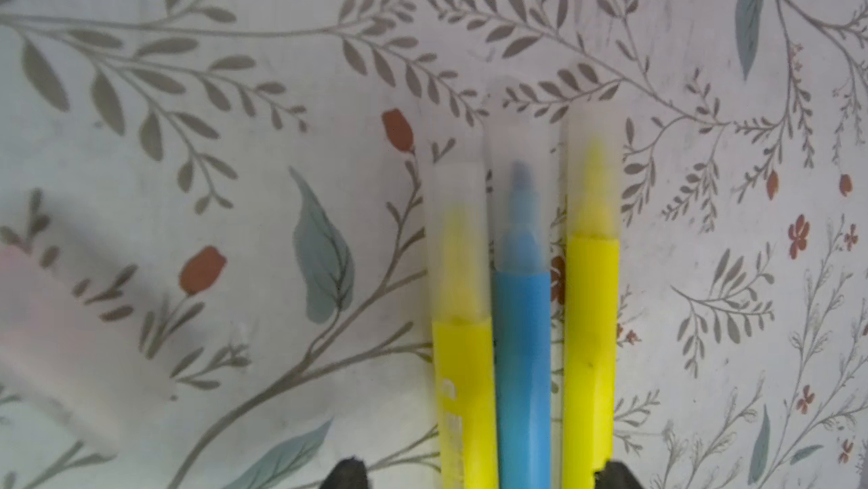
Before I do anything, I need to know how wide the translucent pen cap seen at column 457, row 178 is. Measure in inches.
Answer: 0.6
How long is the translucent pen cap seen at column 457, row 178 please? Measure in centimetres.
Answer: 3.8
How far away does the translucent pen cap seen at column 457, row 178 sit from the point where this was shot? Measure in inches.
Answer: 4.6
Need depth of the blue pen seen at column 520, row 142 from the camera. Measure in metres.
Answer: 0.122
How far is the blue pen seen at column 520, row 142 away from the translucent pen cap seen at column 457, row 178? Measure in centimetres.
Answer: 2.0
